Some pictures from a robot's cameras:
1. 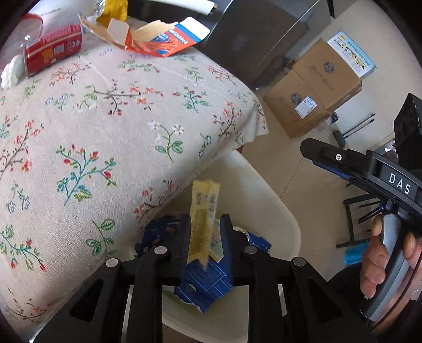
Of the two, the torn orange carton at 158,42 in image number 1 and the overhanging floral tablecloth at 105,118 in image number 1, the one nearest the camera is the overhanging floral tablecloth.
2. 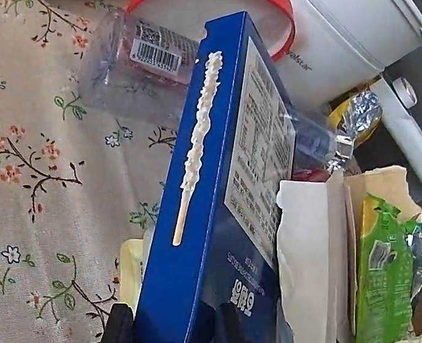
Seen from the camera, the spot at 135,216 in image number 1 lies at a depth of 4.0 inches.
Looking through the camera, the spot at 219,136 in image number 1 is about 6.4 inches away.
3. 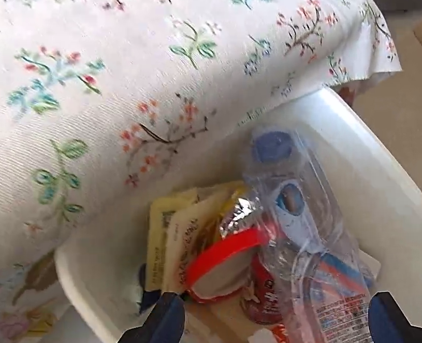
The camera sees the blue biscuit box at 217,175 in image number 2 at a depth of 5.3 inches.
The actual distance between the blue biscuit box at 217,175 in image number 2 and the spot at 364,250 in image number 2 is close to 7.4 inches.
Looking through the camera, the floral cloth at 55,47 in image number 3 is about 5.7 inches away.
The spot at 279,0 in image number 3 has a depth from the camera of 7.6 inches.
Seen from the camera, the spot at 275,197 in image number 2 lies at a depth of 7.7 inches.
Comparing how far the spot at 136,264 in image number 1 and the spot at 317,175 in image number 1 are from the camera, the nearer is the spot at 136,264 in image number 1.
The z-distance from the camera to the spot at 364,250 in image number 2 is 10.6 inches.
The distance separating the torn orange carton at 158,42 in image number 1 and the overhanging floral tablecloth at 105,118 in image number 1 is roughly 6.6 inches.
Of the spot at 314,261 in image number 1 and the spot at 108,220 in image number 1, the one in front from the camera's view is the spot at 108,220 in image number 1.
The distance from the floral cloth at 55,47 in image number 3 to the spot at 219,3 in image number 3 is 3.9 inches.
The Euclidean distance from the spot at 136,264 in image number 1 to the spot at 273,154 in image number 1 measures 32.7 inches.
